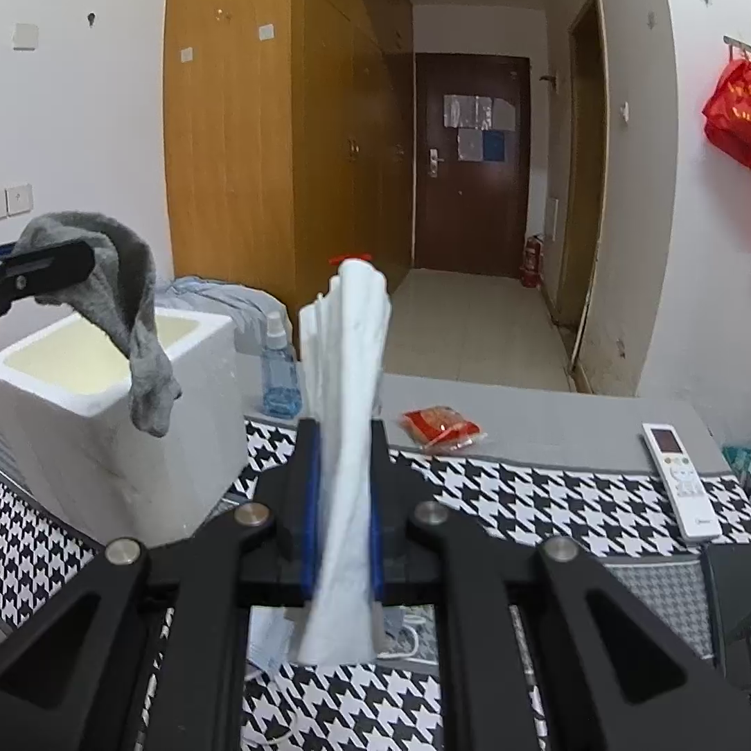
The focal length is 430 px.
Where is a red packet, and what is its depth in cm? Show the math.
Position in the image: (440, 426)
Edge pixels: (409, 434), (474, 423)
Size in the image = √((474 - 409)² + (434 - 423)²) = 66 px
Physical size ≈ 7.1 cm
Distance from the camera = focal length × physical size / size in the image = 430 × 7.1 / 66 = 46.3 cm
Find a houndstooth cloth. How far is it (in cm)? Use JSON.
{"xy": [547, 488], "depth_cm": 36.1}
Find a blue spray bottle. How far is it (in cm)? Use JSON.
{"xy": [280, 377], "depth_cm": 48.9}
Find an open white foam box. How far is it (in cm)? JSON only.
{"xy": [104, 398], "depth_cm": 23.4}
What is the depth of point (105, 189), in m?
1.303
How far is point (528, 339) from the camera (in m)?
2.468
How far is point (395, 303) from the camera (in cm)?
306.3
